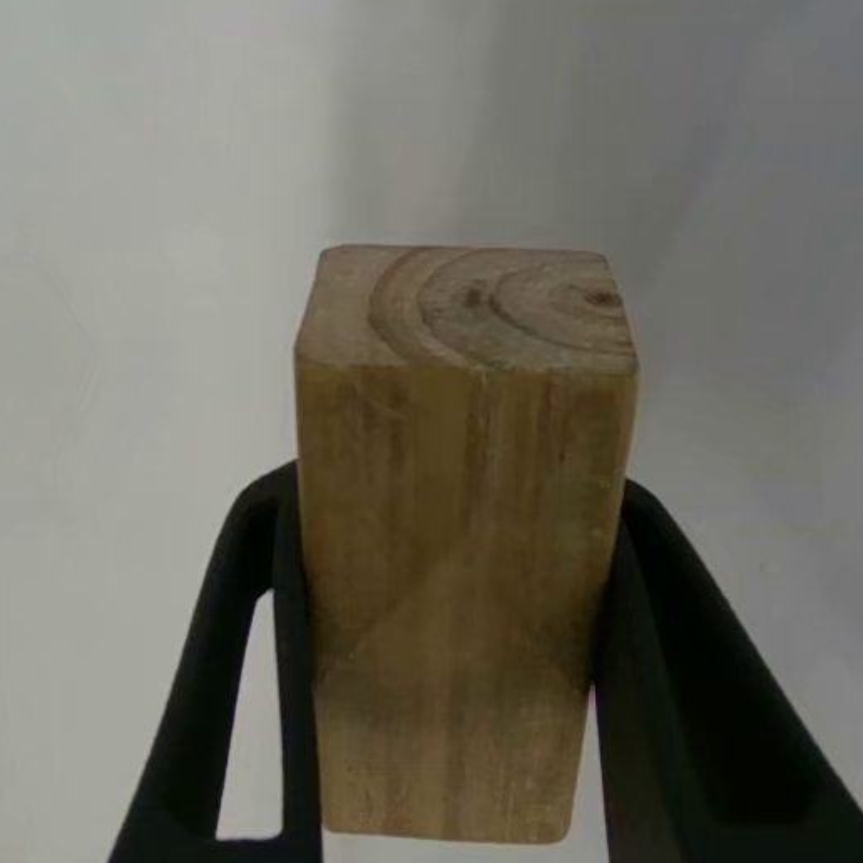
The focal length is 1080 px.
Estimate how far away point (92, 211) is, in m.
0.162
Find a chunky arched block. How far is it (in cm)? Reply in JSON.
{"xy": [460, 551], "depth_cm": 10.1}
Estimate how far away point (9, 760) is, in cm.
24.0
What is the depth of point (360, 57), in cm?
14.5
